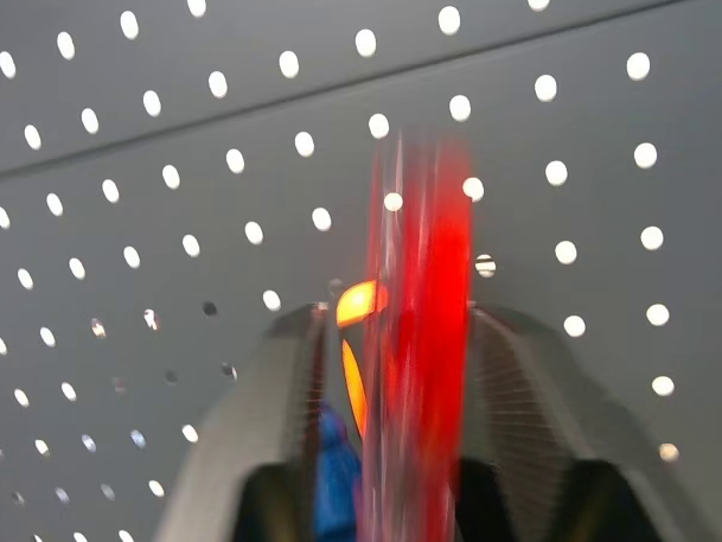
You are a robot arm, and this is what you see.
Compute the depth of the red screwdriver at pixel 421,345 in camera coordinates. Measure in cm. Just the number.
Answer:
9.5
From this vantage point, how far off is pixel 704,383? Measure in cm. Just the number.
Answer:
13.4
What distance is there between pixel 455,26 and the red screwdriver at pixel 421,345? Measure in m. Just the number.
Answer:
0.090
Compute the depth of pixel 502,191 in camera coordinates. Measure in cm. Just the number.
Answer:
13.4
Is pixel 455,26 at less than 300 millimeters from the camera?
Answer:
yes
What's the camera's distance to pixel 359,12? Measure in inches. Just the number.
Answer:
5.2
